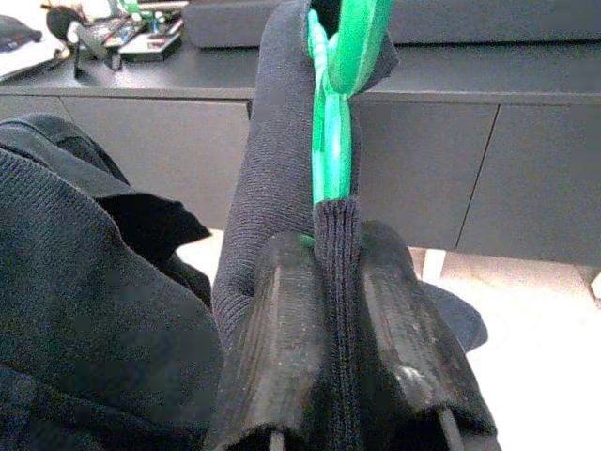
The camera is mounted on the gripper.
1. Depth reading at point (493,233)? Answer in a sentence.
Point (493,233) appears at a camera distance of 0.713 m.
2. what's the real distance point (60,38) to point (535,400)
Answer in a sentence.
The direct distance between point (60,38) and point (535,400) works out to 1.253 m.
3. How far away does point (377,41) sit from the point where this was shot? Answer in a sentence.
Along the camera's viewing axis, point (377,41) is 0.067 m out.
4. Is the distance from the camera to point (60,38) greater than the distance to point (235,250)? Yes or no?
yes
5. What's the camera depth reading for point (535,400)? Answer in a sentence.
The image puts point (535,400) at a depth of 0.775 m.
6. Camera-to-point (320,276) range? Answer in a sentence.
Judging by eye, point (320,276) is 0.072 m from the camera.
